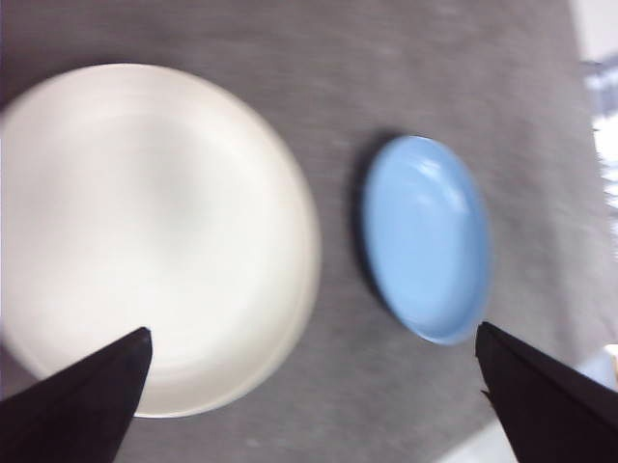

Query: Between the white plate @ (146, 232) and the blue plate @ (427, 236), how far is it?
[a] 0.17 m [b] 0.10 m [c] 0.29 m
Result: c
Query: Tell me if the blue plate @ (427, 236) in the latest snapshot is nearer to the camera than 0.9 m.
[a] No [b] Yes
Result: b
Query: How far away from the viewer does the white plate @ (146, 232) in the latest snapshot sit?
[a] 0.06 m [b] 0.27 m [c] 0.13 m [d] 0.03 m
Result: b
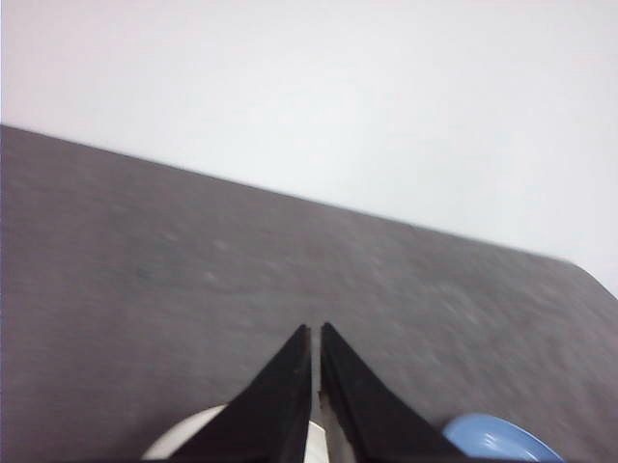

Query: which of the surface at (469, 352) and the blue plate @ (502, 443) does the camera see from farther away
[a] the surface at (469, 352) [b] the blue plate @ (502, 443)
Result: a
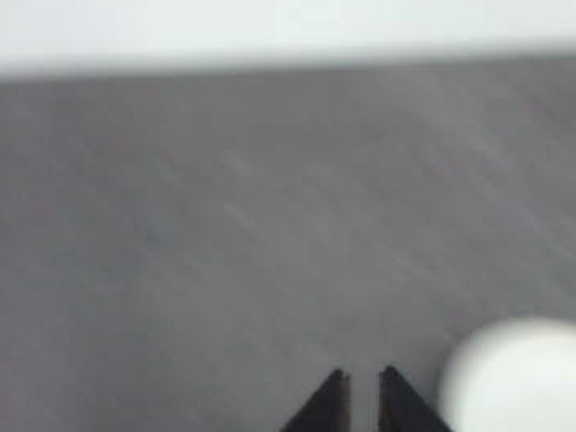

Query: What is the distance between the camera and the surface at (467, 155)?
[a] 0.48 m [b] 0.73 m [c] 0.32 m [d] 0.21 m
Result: b
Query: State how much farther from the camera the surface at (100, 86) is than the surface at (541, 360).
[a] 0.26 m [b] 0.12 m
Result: a
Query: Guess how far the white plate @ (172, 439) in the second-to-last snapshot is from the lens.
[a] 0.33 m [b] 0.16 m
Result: a
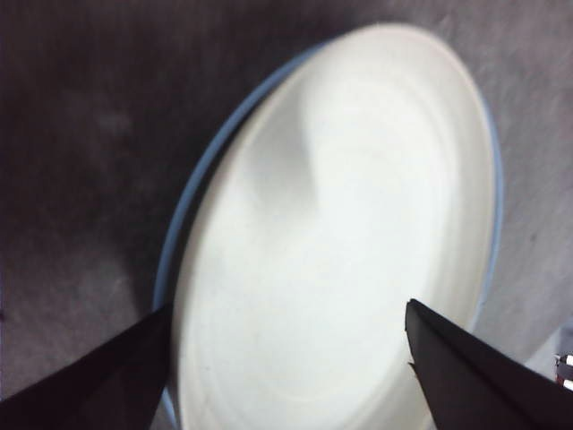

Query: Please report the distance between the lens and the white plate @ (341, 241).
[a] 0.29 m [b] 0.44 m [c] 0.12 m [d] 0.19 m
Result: d
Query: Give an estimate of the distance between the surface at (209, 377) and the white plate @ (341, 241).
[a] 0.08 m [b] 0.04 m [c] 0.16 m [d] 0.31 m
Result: a
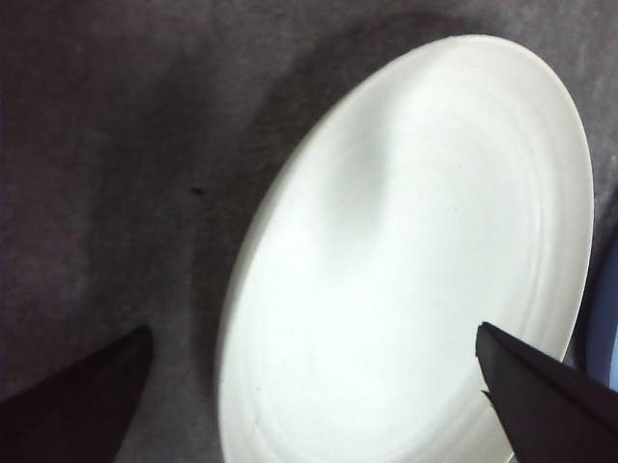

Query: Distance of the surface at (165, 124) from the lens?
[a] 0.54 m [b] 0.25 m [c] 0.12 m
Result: c
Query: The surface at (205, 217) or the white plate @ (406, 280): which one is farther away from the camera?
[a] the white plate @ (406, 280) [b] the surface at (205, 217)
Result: a
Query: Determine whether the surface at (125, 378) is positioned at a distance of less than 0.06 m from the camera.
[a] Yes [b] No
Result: b
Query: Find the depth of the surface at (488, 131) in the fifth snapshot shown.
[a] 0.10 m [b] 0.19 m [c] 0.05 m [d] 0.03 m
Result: b
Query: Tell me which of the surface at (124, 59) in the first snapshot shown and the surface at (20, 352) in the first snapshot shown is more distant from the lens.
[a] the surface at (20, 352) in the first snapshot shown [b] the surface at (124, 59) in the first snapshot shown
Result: b
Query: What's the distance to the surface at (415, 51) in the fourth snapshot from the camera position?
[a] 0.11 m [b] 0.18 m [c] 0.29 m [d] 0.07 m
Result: b
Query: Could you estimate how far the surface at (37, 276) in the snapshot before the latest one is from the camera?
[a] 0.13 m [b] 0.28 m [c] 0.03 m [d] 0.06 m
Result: a
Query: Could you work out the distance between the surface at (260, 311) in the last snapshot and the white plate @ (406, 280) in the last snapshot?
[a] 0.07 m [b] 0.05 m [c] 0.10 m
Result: a
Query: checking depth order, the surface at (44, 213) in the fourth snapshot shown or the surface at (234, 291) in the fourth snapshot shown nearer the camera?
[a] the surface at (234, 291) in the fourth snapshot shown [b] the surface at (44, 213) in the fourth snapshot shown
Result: b
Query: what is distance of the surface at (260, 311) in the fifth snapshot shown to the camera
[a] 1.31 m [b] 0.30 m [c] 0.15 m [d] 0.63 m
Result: c
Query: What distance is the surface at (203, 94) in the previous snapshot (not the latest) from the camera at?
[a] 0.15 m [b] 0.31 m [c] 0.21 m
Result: a
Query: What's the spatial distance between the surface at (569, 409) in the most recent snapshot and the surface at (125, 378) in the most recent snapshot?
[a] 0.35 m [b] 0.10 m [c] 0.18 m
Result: b
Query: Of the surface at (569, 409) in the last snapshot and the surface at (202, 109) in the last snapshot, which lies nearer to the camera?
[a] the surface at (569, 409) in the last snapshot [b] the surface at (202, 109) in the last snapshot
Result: a
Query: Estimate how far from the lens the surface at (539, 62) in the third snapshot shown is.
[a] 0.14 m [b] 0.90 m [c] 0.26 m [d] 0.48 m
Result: b
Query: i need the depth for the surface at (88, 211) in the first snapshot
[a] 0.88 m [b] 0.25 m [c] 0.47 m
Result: b
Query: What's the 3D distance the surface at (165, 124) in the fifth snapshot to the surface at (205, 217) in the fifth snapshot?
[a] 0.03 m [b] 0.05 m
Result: a
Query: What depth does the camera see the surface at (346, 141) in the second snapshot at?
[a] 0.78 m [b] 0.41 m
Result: a
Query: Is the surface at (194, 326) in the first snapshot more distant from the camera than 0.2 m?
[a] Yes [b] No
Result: a
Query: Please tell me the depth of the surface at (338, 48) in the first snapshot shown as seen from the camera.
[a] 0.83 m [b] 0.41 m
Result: b
